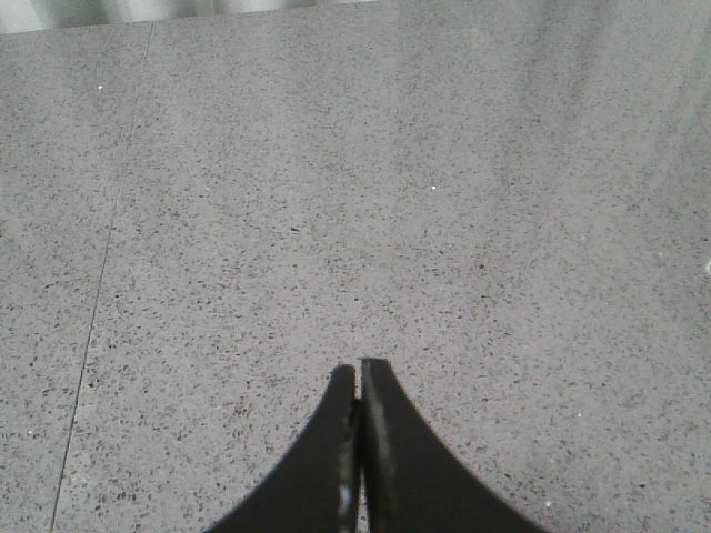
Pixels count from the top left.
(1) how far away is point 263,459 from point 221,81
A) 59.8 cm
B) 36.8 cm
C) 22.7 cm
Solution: B)
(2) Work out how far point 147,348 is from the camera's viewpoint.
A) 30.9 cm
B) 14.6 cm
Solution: A)
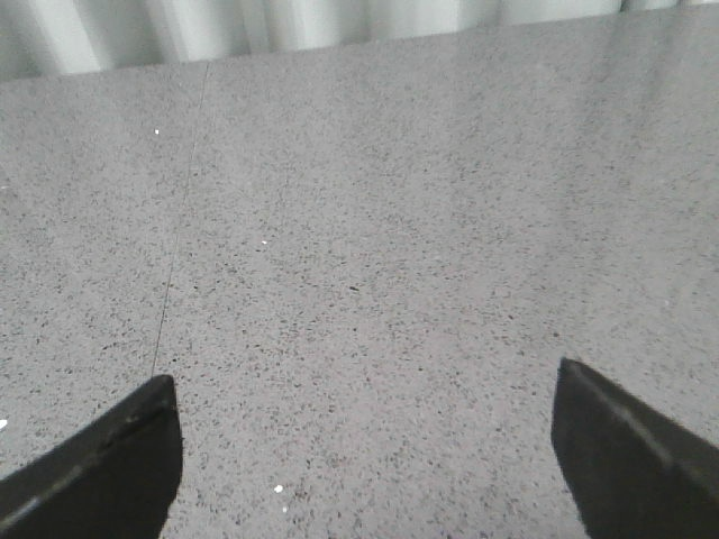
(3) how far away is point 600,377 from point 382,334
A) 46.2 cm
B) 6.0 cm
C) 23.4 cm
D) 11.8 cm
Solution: C)
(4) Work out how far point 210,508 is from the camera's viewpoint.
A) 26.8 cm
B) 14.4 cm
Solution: A)
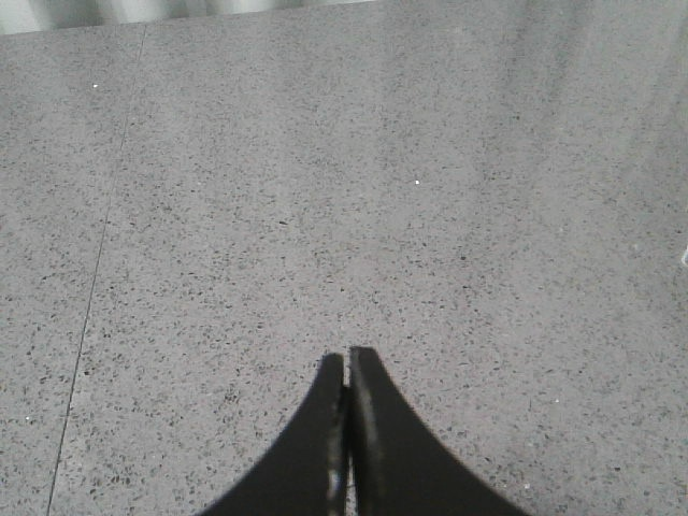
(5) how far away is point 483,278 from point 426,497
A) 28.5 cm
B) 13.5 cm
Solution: A)
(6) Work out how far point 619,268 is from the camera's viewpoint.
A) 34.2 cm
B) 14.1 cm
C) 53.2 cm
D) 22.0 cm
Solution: A)
